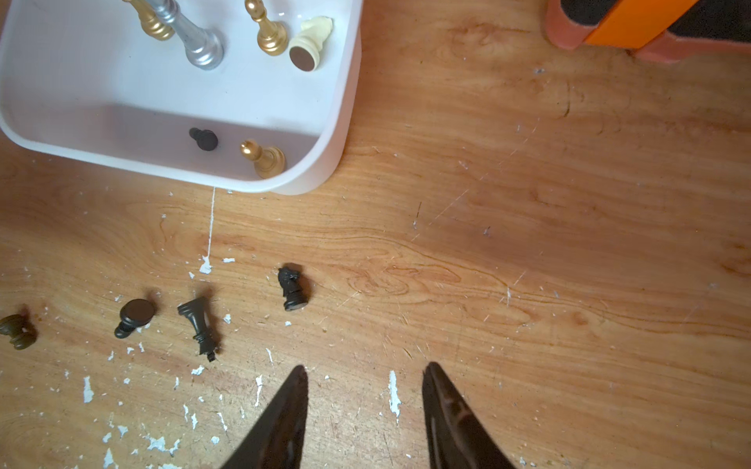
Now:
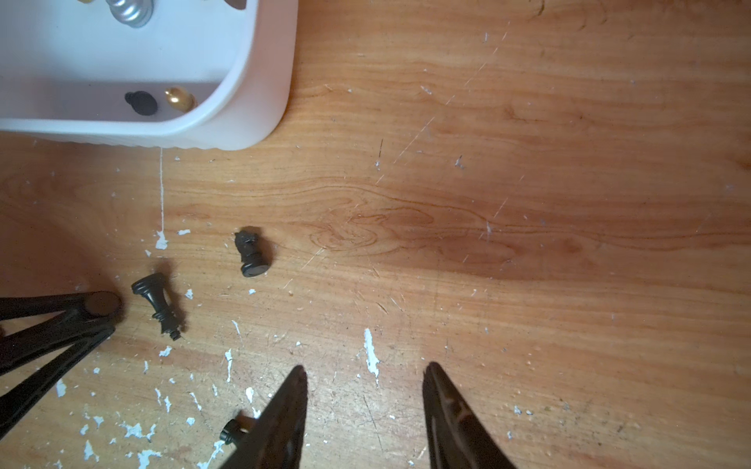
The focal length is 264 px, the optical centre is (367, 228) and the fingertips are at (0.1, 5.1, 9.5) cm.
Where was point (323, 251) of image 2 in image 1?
[358, 295]
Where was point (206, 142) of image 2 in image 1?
[269, 190]
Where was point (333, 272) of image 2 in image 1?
[365, 315]
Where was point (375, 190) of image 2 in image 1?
[410, 246]
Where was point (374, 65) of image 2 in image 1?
[419, 136]
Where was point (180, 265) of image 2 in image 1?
[221, 290]
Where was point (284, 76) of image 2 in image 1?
[343, 139]
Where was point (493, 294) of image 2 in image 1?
[508, 353]
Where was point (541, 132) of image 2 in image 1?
[560, 216]
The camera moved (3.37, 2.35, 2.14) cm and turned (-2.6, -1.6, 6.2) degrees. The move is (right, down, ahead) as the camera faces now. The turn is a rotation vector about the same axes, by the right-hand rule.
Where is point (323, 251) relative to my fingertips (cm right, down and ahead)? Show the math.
In image 1: (358, 295)
Lens distortion: small
With the camera's turn undone = (358, 295) rotated by (2.6, 1.6, -6.2) degrees = (372, 283)
Parallax in x = 372 − 323 = 49 px
Pixels from centre = 372 − 367 = 5 px
Depth = (focal length × move right − pixels from centre × move ahead) / parallax = (264 × 3.37 − 5 × 2.14) / 49 = (889.68 − 10.7) / 49 = 878.98 / 49 = 17.9 cm
Right of the camera ≈ -3.0 cm
Down from the camera ≈ 1.4 cm
Offset = (right, down, depth) − fingertips = (-3.0, 1.4, 17.9) − (0.1, 5.1, 9.5) = (-3.1, -3.7, 8.4) cm
Would closing now pinch that exact spot? no
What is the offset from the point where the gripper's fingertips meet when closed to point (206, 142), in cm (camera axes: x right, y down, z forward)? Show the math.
In image 1: (269, 190)
Lens distortion: small
With the camera's turn undone = (269, 190) rotated by (2.6, 1.6, -6.2) degrees = (273, 189)
Parallax in x = 273 − 206 = 67 px
Pixels from centre = 273 − 367 = -94 px
Depth = (focal length × move right − pixels from centre × move ahead) / parallax = (264 × 3.37 − (-94) × 2.14) / 67 = (889.68 − (-201.16)) / 67 = 1090.84 / 67 = 16.3 cm
Right of the camera ≈ -9.9 cm
Down from the camera ≈ -5.0 cm
Offset = (right, down, depth) − fingertips = (-9.9, -5.0, 16.3) − (0.1, 5.1, 9.5) = (-10.0, -10.1, 6.8) cm
Would closing now pinch that exact spot? no
